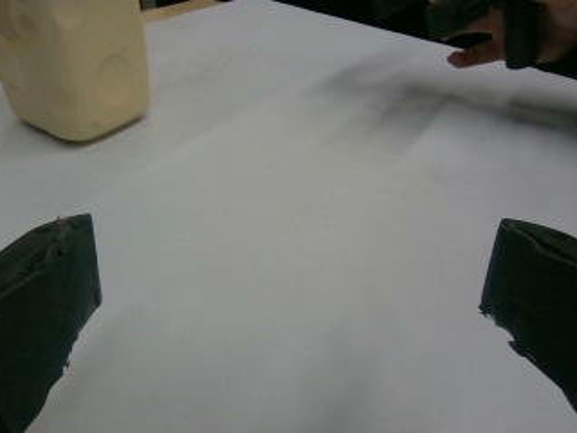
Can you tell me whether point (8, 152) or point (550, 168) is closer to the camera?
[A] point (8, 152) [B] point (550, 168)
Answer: A
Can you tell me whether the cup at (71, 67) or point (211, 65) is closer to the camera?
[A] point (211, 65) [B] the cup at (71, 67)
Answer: B
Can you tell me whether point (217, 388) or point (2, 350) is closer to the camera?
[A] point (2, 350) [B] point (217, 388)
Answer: A
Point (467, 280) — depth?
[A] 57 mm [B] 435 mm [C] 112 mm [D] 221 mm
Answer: D
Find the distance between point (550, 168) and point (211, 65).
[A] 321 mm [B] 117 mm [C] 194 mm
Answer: A
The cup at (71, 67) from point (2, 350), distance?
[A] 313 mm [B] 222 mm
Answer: B
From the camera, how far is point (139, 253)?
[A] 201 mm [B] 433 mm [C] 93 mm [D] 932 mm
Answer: A
